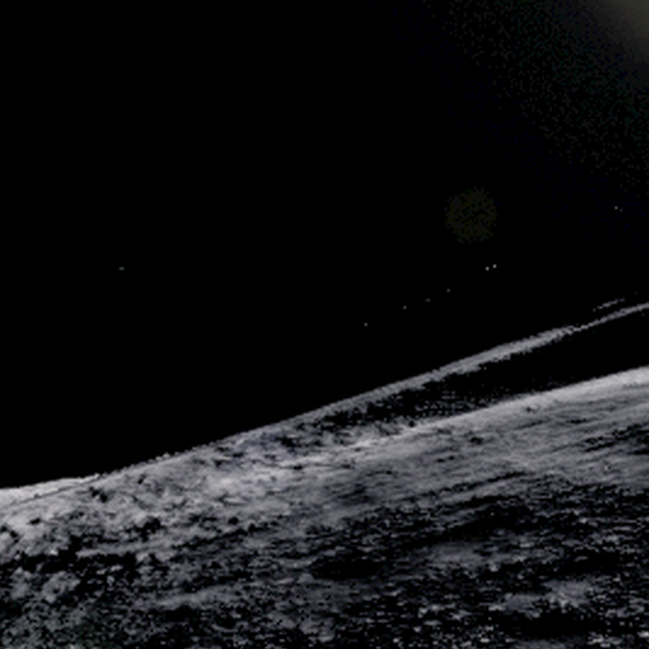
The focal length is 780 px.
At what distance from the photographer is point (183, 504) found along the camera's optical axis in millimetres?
20294

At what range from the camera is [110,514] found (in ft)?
71.9

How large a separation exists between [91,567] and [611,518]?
37.5 ft

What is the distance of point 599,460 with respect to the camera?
9744mm

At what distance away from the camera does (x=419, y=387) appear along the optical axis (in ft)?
93.9

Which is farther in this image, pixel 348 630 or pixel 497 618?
pixel 348 630

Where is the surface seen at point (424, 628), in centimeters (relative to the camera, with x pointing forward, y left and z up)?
(673, -89, -266)

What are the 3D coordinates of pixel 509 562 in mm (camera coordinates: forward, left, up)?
(7434, -1815, -2332)

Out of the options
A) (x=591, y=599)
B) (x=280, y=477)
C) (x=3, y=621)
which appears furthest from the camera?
(x=280, y=477)

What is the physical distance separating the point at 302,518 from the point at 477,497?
415 centimetres

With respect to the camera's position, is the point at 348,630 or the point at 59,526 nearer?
the point at 348,630

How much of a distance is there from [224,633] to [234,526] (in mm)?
6238

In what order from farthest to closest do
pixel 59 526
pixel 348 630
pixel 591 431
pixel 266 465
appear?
pixel 266 465 → pixel 59 526 → pixel 591 431 → pixel 348 630

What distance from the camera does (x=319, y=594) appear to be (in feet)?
28.7

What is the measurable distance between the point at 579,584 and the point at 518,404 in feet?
46.1

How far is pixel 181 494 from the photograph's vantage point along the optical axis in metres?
22.2

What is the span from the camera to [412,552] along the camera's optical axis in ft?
29.2

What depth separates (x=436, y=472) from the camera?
13206 mm

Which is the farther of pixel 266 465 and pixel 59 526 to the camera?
pixel 266 465

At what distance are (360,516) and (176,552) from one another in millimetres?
4242

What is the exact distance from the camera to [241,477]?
21852 millimetres

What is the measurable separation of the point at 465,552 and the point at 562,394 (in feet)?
39.4

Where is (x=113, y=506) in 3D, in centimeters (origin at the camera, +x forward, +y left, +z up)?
(2315, 605, -536)
